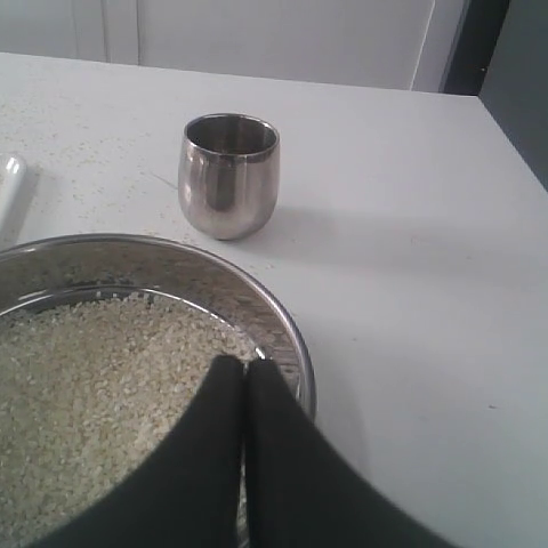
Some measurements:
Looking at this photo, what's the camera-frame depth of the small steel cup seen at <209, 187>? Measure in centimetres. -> Approximately 38.9 centimetres.
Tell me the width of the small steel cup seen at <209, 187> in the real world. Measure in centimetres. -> I'd estimate 7.0 centimetres.
